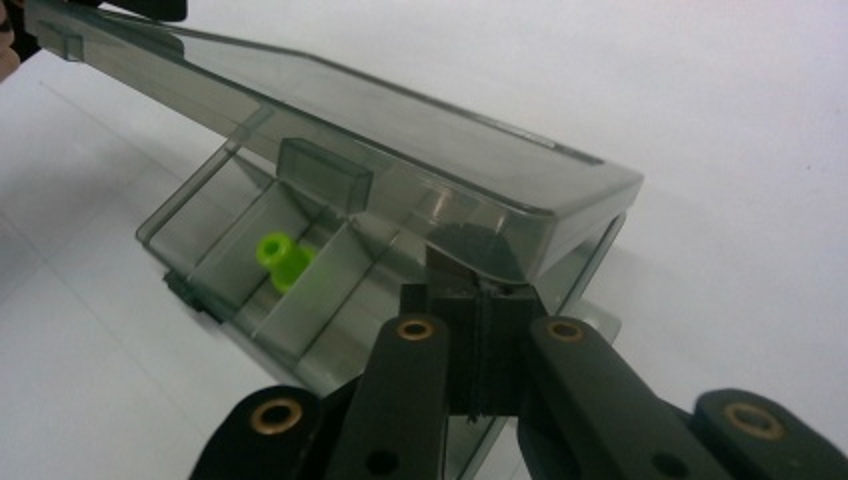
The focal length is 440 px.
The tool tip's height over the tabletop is 9.8 cm.
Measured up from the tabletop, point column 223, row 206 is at 1.5 cm.
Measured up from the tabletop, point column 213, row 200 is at 2.4 cm.
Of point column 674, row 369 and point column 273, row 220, point column 674, row 369 is lower.
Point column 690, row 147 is 0.0 cm above the tabletop.
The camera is 19.9 cm above the tabletop.
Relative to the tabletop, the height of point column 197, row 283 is 4.1 cm.
